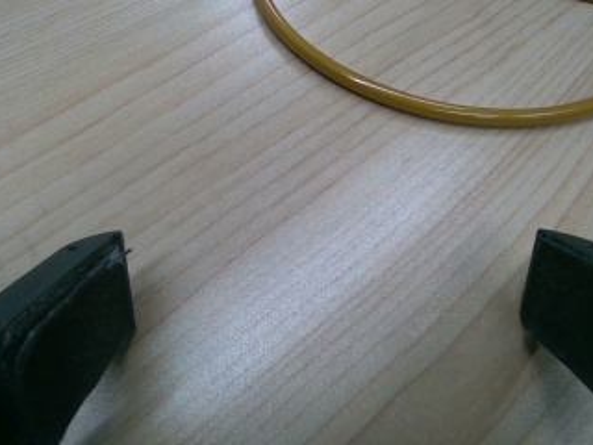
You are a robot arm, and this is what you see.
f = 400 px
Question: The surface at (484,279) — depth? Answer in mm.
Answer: 109

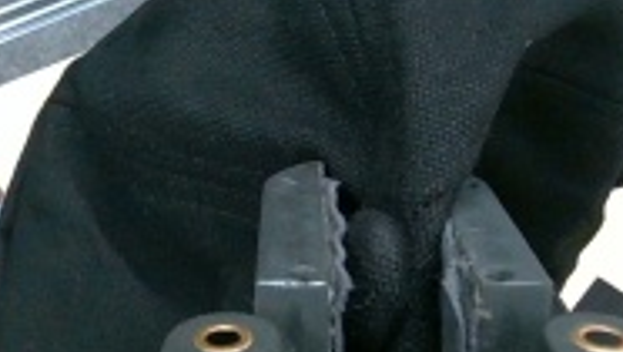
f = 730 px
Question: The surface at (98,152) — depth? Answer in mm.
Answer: 154

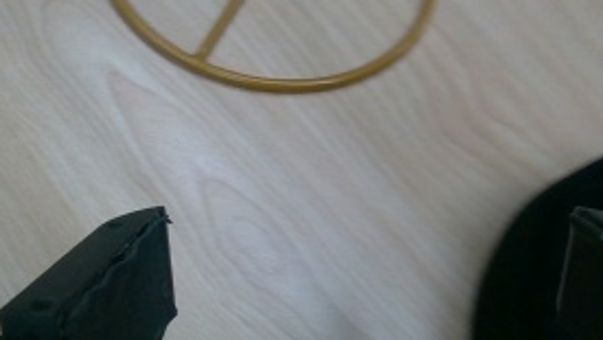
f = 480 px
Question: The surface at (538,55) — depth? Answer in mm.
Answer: 232

